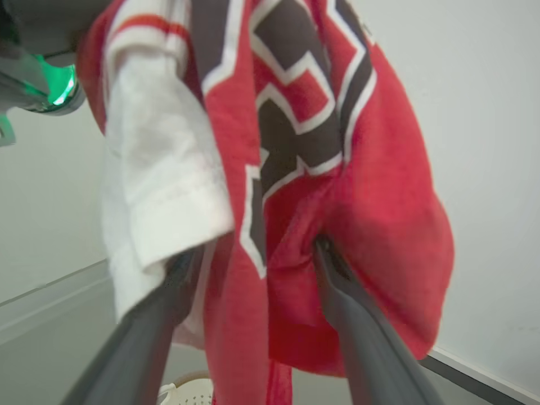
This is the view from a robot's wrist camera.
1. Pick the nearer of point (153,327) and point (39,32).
Point (153,327)
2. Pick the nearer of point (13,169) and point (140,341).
Point (140,341)
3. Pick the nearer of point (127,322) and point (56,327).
Point (127,322)
